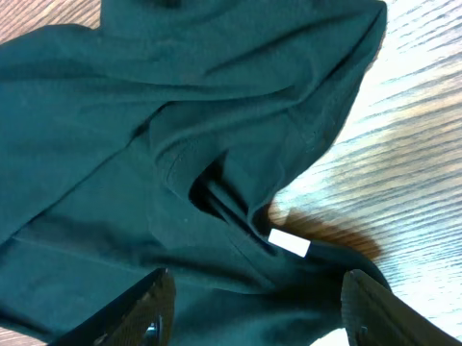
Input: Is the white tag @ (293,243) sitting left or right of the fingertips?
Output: right
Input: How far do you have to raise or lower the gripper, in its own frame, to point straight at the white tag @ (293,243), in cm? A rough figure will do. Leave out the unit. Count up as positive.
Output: -7
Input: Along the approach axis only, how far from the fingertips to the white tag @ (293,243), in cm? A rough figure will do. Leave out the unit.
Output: 11
